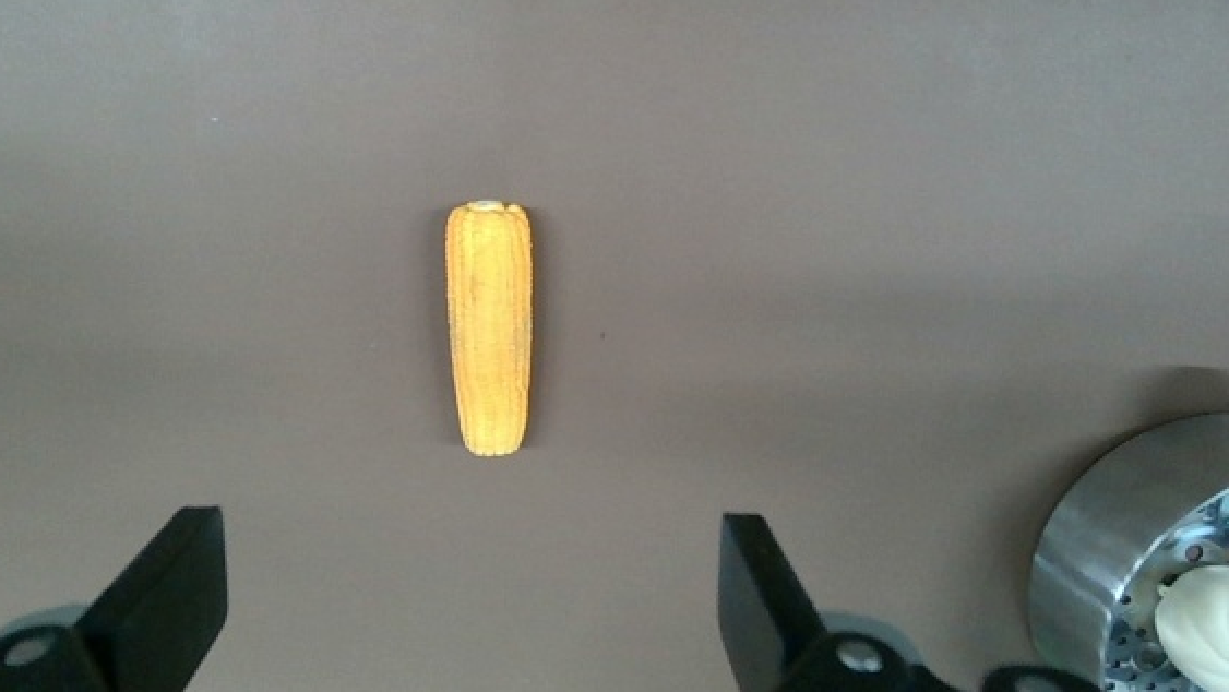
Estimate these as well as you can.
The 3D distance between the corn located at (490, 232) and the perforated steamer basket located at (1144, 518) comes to 40.9 centimetres.
